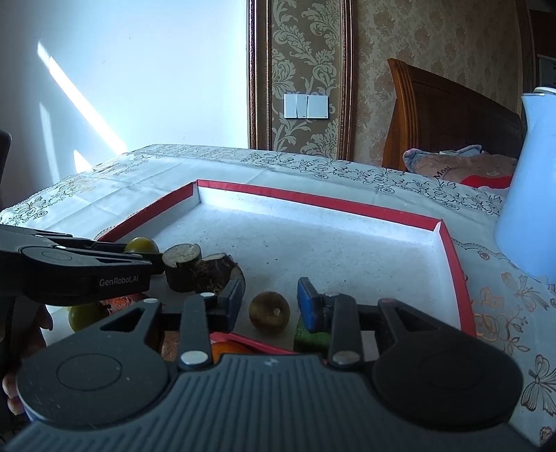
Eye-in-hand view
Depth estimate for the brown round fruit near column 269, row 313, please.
about 0.162m
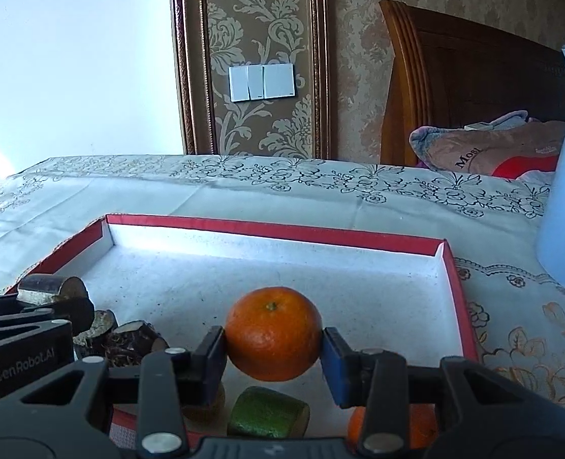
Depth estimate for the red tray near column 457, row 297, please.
about 0.228m
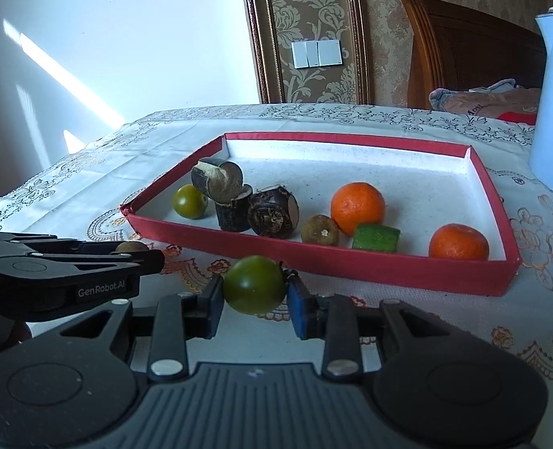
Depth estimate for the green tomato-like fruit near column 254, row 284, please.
about 0.132m
